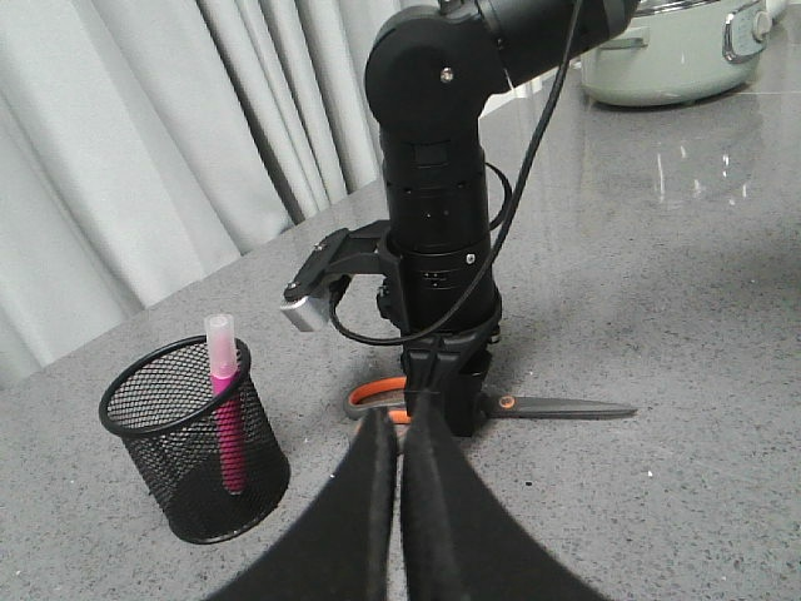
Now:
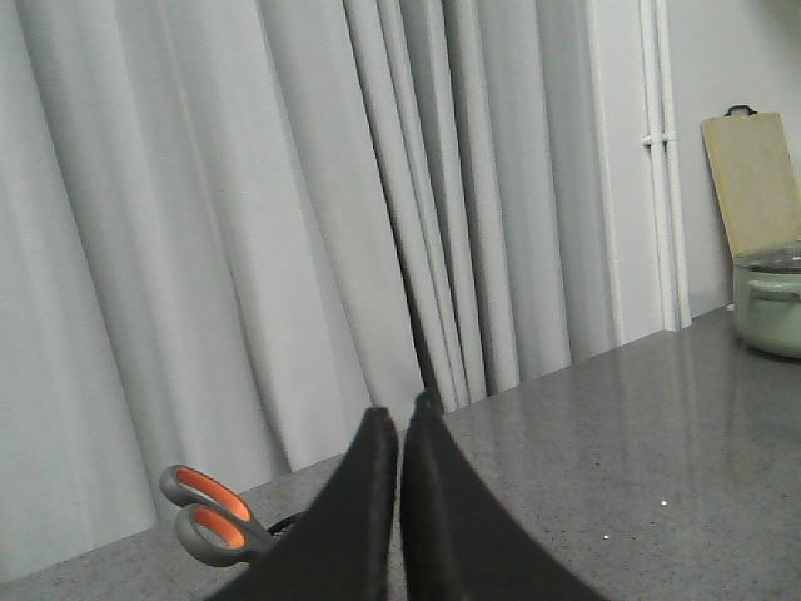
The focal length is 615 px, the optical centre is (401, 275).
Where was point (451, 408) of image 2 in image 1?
[310, 211]
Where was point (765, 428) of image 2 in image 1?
[612, 180]
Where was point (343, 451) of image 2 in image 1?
[200, 276]
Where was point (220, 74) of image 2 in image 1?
out of view
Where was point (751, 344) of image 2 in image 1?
[597, 99]
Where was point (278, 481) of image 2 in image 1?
[132, 321]
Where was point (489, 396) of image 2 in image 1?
[350, 193]
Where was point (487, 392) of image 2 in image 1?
[347, 190]
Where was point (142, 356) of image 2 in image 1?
out of view
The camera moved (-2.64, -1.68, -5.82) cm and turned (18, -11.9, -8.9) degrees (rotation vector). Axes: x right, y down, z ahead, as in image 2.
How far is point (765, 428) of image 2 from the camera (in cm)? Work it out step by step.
In image 1: (612, 180)
Lens distortion: small
Corrected for the turn = (612, 180) rotated by (-18, 11.9, 8.9) degrees = (770, 424)
Parallax in x = 770 - 765 = 5 px, too small to triangulate
Estimated depth ≈ 69.9 cm
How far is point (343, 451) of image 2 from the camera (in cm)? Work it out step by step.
In image 1: (200, 276)
Lens distortion: small
Corrected for the turn = (200, 276) rotated by (-18, 11.9, 8.9) degrees = (316, 449)
Parallax in x = 316 - 343 = -27 px
Pixels from centre = 316 - 401 = -85 px
Depth = (focal length * move right - pixels from centre * move ahead) / parallax = (615 * (-2.64) - (-85) * (-5.82)) / (-27) = (-1623.6 - 494.7) / (-27) = -2118.3 / (-27) = 78.5 cm
